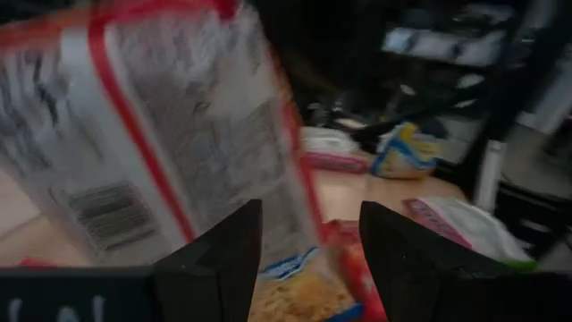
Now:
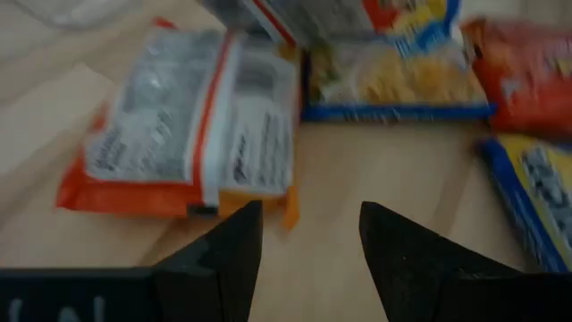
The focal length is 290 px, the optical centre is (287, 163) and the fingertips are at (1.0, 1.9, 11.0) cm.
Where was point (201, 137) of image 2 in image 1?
out of view
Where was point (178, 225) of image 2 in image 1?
out of view
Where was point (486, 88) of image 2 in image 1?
[352, 289]
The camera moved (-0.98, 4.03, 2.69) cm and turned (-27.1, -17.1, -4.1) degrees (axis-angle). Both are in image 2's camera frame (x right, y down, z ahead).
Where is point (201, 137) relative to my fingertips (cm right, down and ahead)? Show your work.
Match in image 1: out of view, so can't triangulate
Depth ≈ 15.3 cm
Right of the camera = (x − centre x) × depth / focal length = (201 − 287) × 15.3 / 290 = -4.5 cm
Down from the camera = (y − centre y) × depth / focal length = (137 − 163) × 15.3 / 290 = -1.4 cm
From the fingertips = (right, down, depth) − fingertips = (-4.5, -1.4, 15.3) − (1.0, 1.9, 11.0) = (-5.5, -3.3, 4.3) cm
Is that point where the fingertips would close? no
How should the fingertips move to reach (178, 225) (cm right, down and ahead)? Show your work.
Match in image 1: out of view, so can't triangulate
Depth ≈ 16.5 cm
Right of the camera = (x − centre x) × depth / focal length = (178 − 287) × 16.5 / 290 = -6.2 cm
Down from the camera = (y − centre y) × depth / focal length = (225 − 163) × 16.5 / 290 = 3.5 cm
From the fingertips = (right, down, depth) − fingertips = (-6.2, 3.5, 16.5) − (1.0, 1.9, 11.0) = (-7.2, 1.6, 5.5) cm
Is that point where the fingertips would close? no
